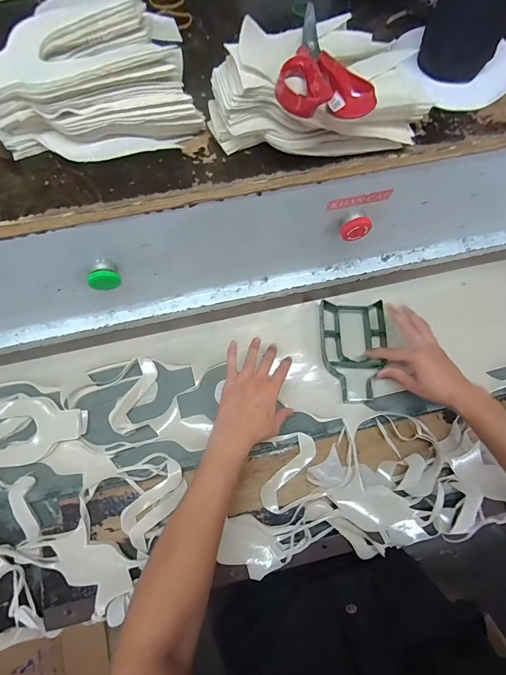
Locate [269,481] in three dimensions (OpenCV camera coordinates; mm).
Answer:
(26, 243, 554)

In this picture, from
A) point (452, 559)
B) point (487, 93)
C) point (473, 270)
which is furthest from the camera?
point (452, 559)

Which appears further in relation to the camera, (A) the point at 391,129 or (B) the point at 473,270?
(B) the point at 473,270

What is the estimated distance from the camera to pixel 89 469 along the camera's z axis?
1.795ft

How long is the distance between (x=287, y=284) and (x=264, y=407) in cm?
20.6

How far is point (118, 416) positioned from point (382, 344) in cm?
47.6

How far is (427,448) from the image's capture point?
56.9 cm

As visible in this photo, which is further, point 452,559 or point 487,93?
point 452,559

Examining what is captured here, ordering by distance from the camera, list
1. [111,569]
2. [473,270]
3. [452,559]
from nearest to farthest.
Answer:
[111,569]
[473,270]
[452,559]

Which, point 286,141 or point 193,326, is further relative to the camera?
point 193,326

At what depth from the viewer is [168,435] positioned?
0.565m

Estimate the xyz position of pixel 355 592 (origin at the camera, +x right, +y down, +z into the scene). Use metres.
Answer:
(0.110, 0.275, 0.348)

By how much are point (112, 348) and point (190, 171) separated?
35.9 centimetres

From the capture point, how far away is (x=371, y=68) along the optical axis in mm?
344

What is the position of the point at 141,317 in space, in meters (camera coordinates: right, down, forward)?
(-0.176, -0.028, 0.541)

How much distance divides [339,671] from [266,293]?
1.486 feet

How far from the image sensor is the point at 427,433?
560mm

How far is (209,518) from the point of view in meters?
0.382

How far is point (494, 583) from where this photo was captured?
1314mm

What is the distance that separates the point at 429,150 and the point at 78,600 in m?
0.740

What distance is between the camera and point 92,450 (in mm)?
556

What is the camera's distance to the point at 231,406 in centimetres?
46.6

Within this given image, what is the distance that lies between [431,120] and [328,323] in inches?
13.39
